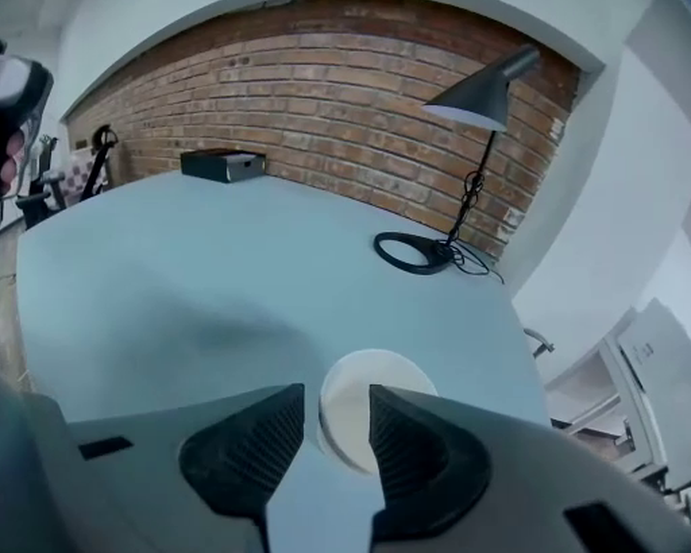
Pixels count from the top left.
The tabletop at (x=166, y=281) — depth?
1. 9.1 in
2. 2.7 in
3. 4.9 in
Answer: 1
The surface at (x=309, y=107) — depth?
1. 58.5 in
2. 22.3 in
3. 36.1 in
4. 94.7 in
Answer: 2
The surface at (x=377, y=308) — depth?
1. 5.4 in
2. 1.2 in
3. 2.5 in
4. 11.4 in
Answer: 4
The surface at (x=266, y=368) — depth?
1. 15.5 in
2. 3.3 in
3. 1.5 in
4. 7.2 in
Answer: 4
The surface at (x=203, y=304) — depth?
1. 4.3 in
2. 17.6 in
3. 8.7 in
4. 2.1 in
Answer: 3
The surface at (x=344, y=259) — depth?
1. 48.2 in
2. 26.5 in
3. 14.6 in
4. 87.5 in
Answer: 3
